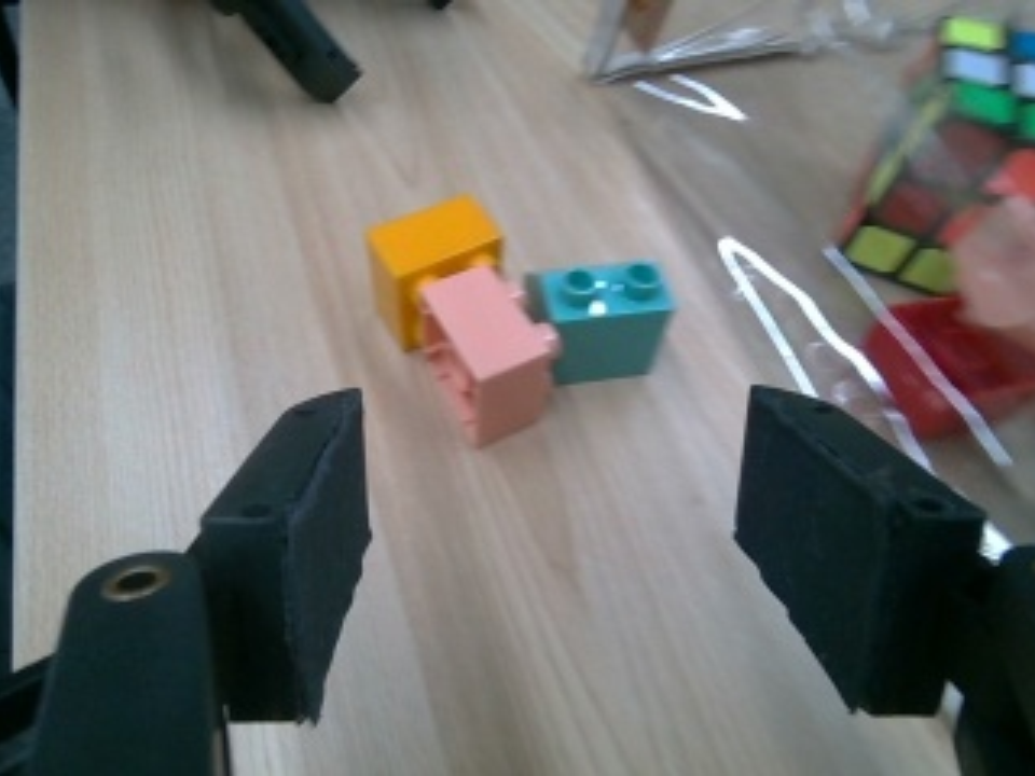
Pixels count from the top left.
From where the picture was taken, the teal brick at (599, 321) is about 0.176 metres away.
From where the picture was taken, the puzzle cube is about 0.174 metres away.
From where the picture was taken, the orange brick at (435, 257) is about 0.178 metres away.
From where the picture was taken, the pink brick at (490, 350) is about 0.162 metres away.
The width of the teal brick at (599, 321) is 0.031 metres.
The distance of the puzzle cube at (1013, 137) from the orange brick at (435, 257) is about 0.148 metres.
As the crow flies, the teal brick at (599, 321) to the pink brick at (490, 350) is 0.031 metres.
